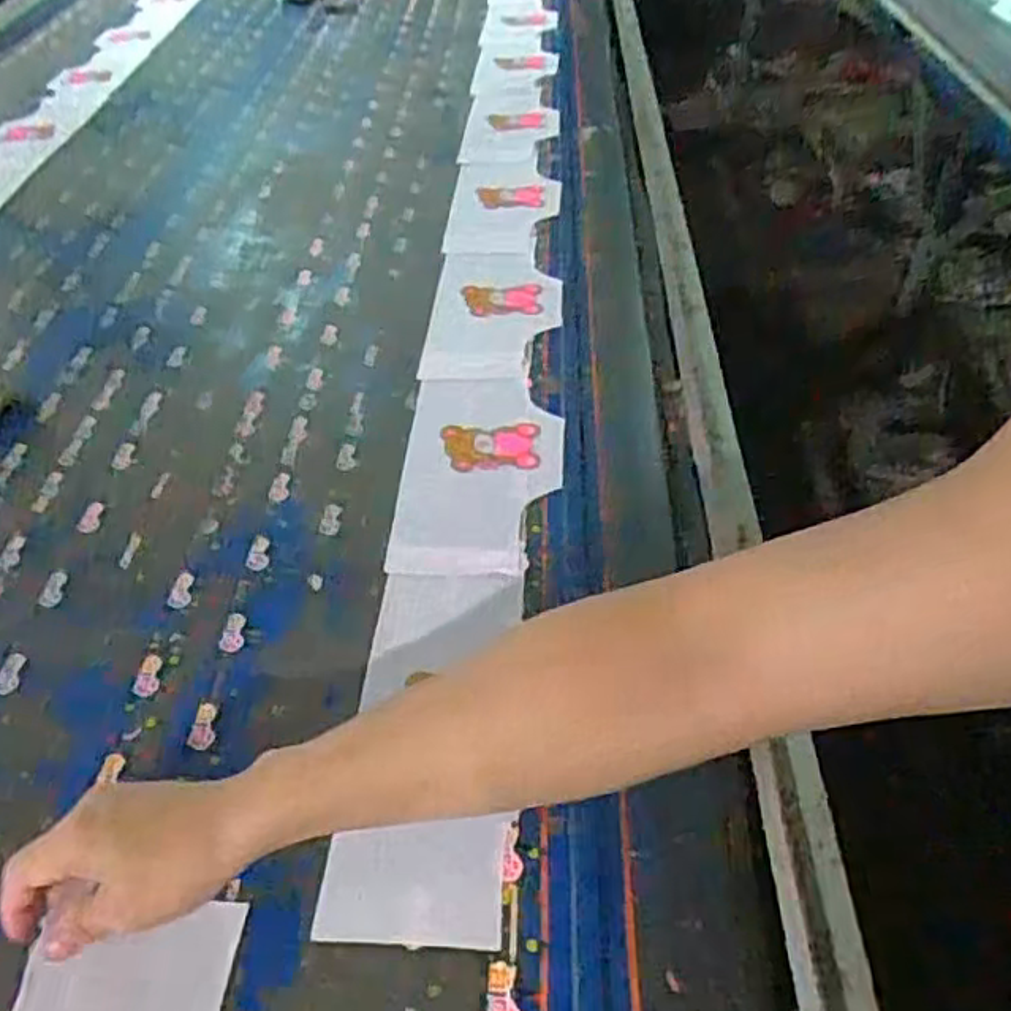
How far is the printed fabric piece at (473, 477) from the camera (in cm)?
76.5
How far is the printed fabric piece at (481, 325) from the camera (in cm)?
94.7
